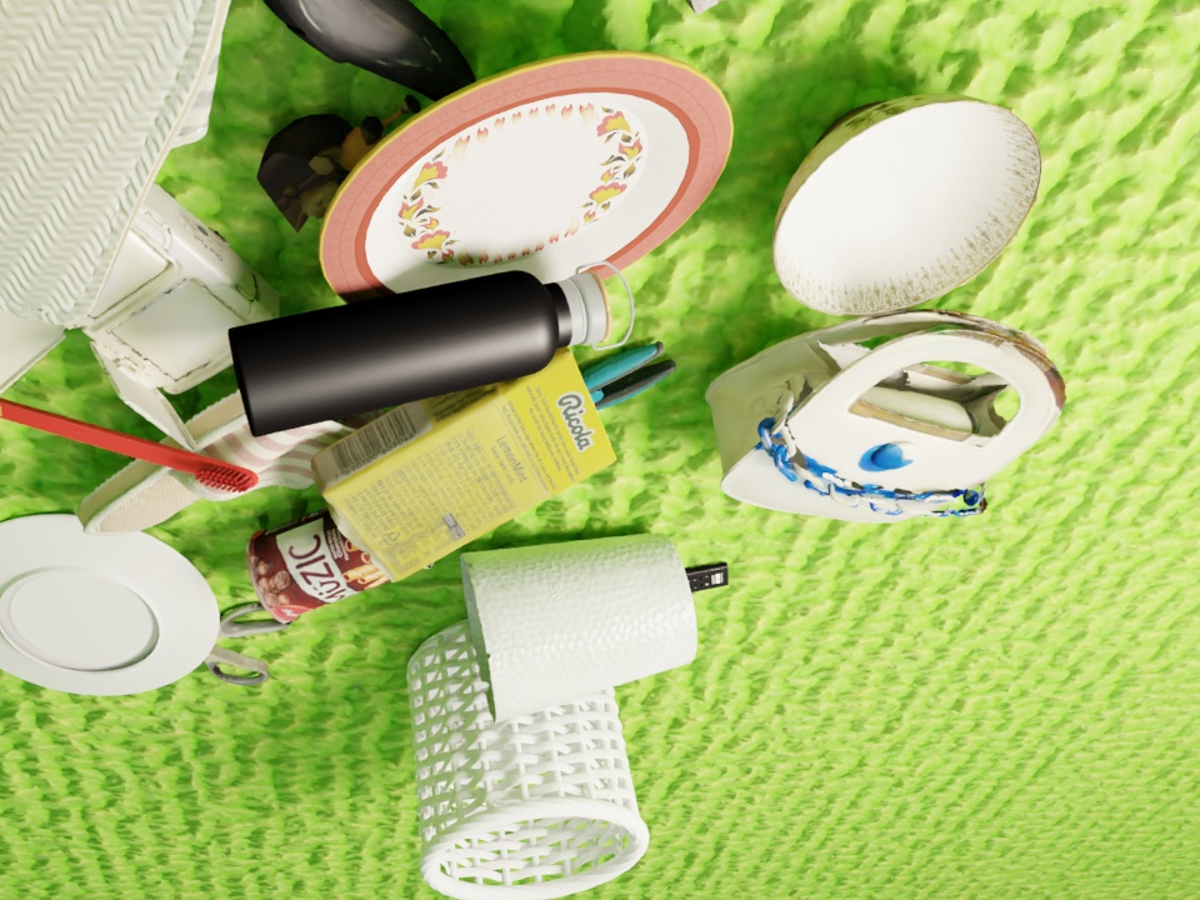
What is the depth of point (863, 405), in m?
0.70
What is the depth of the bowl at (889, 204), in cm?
64.6
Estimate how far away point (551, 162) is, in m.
0.61
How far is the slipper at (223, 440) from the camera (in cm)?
74.6
